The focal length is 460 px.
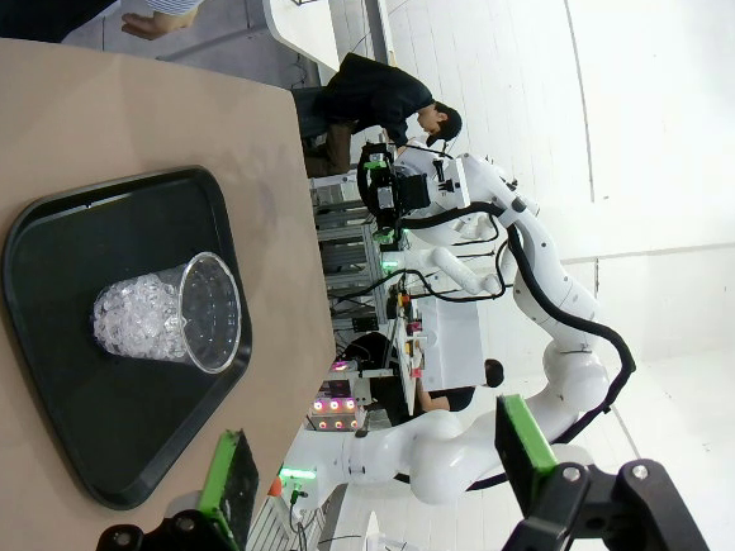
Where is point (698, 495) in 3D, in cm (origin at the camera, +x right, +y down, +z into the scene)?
(221.4, 142.8, 220.7)

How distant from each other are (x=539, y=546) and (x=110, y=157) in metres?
0.427

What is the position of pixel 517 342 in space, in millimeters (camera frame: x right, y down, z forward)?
(1419, 624, 4119)

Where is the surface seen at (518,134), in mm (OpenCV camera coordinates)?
(1357, -1278, 3840)

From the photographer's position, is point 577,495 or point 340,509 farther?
point 340,509

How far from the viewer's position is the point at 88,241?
0.335m

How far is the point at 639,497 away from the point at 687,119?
461.7 centimetres

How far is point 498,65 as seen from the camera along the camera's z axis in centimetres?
370.1

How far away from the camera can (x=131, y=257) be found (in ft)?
1.282

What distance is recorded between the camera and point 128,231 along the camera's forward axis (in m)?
0.390

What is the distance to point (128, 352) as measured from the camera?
336mm

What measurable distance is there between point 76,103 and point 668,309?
189.83 inches

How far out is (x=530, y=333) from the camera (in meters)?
4.060

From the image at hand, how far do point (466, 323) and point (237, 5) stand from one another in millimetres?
2457

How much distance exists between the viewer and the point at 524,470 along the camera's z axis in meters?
0.108

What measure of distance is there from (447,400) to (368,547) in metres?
1.897

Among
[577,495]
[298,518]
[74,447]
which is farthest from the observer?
[298,518]

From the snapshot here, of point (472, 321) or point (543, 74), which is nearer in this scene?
point (472, 321)

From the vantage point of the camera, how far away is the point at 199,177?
19.84 inches

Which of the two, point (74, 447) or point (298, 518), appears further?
point (298, 518)

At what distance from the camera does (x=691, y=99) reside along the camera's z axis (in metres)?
3.271

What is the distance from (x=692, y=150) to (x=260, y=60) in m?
3.800

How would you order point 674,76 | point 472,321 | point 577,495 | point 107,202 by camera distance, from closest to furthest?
point 577,495 → point 107,202 → point 472,321 → point 674,76
